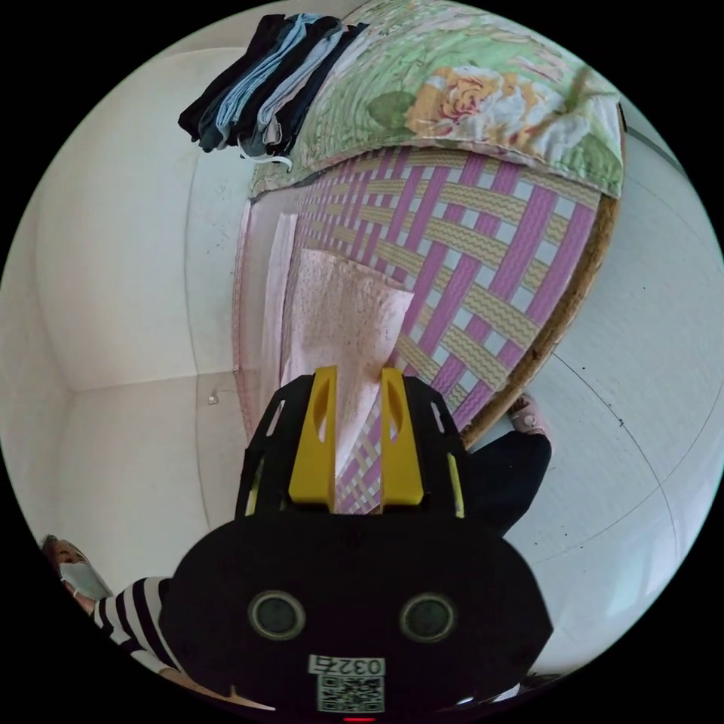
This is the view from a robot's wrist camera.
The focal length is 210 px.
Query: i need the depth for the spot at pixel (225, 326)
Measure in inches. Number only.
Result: 72.5
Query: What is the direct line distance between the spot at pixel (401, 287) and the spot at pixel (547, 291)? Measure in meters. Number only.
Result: 0.110
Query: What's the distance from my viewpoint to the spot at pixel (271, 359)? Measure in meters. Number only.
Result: 0.605
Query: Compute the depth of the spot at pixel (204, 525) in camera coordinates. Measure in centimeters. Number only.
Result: 121.1
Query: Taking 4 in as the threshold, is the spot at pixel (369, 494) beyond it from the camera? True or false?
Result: true
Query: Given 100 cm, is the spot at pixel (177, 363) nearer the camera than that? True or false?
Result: false
